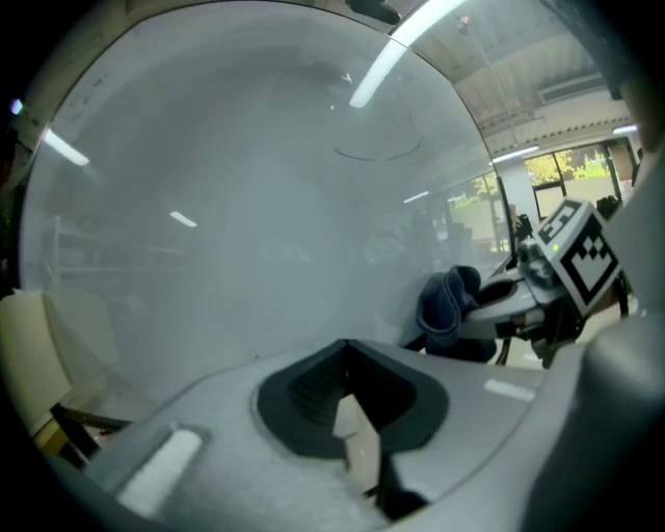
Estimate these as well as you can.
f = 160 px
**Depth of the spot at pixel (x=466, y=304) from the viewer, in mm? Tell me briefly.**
About 126 millimetres from the camera.

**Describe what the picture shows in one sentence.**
A fisheye view shows a large, smooth, glossy grey-white surface reflecting ceiling lights, with a second gripper carrying a black-and-white marker cube and a dark blue cloth on the right.

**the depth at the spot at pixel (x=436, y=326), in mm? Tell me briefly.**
About 120 millimetres from the camera.

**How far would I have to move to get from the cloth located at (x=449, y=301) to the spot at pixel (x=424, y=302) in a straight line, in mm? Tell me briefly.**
roughly 23 millimetres

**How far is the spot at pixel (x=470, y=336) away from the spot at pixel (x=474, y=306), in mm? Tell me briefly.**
Close to 33 millimetres.

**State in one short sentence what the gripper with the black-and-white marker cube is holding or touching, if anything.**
It appears to be holding a dark blue cloth.

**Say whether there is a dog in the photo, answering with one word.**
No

